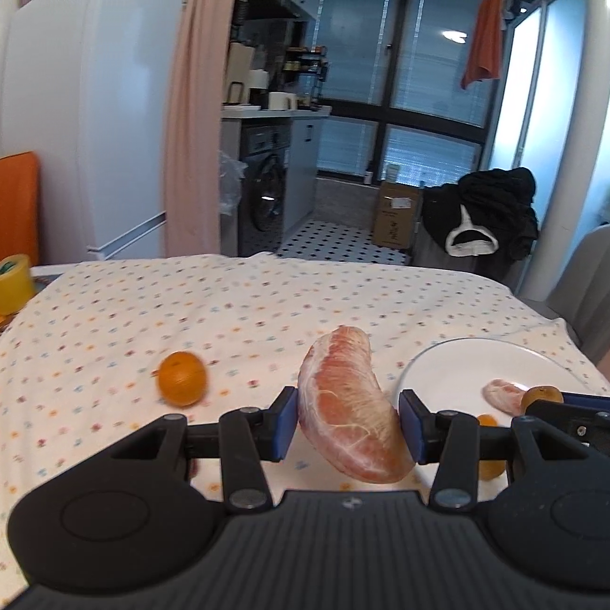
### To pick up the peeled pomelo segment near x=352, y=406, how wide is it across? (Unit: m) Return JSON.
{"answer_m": 0.038}

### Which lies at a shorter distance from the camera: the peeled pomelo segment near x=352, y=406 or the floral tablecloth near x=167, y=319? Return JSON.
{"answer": "peeled pomelo segment"}

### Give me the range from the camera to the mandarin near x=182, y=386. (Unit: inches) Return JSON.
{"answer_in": 9.3}

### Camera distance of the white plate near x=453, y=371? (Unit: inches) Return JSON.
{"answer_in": 11.8}

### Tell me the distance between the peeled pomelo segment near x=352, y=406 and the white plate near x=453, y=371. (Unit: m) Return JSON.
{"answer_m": 0.184}

